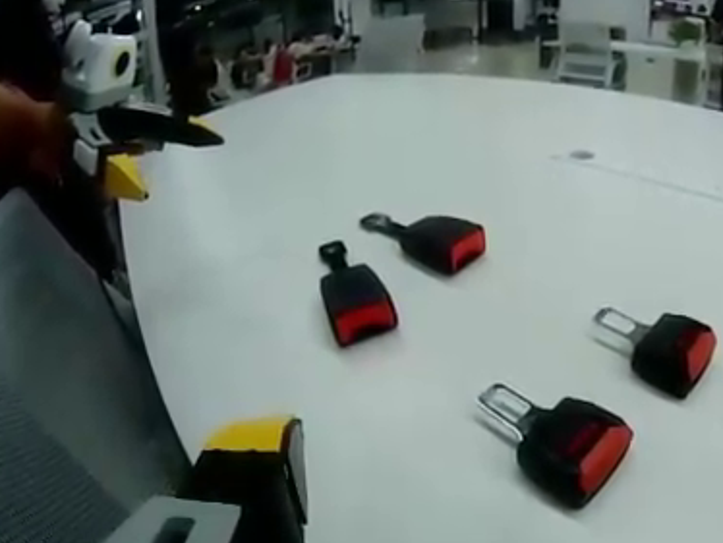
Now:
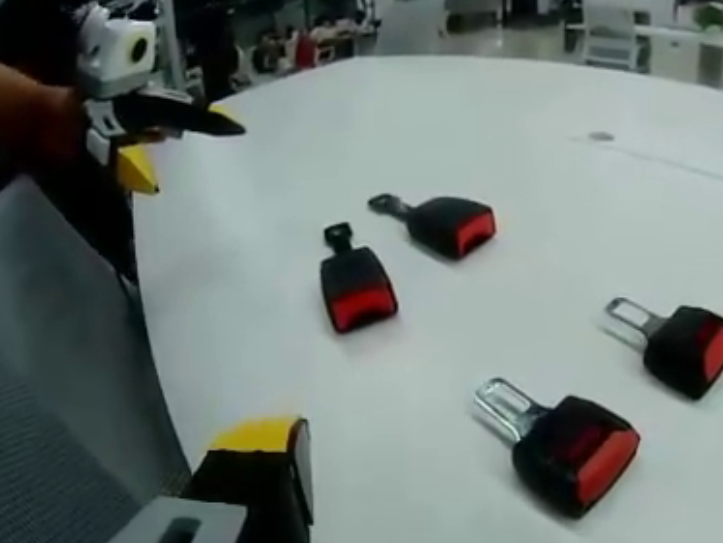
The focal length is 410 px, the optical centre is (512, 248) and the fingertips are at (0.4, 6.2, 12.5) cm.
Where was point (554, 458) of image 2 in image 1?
[556, 453]
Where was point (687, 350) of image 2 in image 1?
[671, 354]
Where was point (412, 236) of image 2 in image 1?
[406, 253]
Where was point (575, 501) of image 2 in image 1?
[577, 491]
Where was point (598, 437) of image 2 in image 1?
[595, 433]
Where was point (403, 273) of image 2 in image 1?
[399, 288]
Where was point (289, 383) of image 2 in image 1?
[291, 394]
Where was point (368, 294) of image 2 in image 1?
[369, 309]
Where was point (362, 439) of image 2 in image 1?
[366, 445]
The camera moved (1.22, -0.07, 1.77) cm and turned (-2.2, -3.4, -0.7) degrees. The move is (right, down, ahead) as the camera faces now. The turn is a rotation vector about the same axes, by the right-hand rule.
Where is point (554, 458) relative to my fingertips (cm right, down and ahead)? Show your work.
Same point in image 1: (556, 453)
Lens distortion: significant, but it mostly cancels in the depth
Corrected for the turn = (556, 453) rotated by (2.2, 3.4, 0.7) degrees = (577, 436)
Disparity in x = 577 - 554 = 23 px
Pixels from centre = 577 - 512 = 65 px
Depth = (focal length * move right - pixels from centre * move ahead) / disparity = (410 * 1.22 - 65 * 1.77) / 23 = (500.2 - 115.05) / 23 = 385.15 / 23 = 16.7 cm
Right of the camera ≈ 1.9 cm
Down from the camera ≈ 9.5 cm
From the fingertips = (right, down, depth) - fingertips = (1.9, 9.5, 16.7) - (0.4, 6.2, 12.5) = (1.5, 3.3, 4.2) cm
Between the fingers? no
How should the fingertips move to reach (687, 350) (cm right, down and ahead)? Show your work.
Same point in image 1: (671, 354)
Lens distortion: too large to triangulate
Estimated depth ≈ 21.3 cm
Right of the camera ≈ 10.0 cm
Down from the camera ≈ 5.8 cm
From the fingertips = (right, down, depth) - fingertips = (10.0, 5.8, 21.3) - (0.4, 6.2, 12.5) = (9.6, -0.4, 8.8) cm
Between the fingers? no
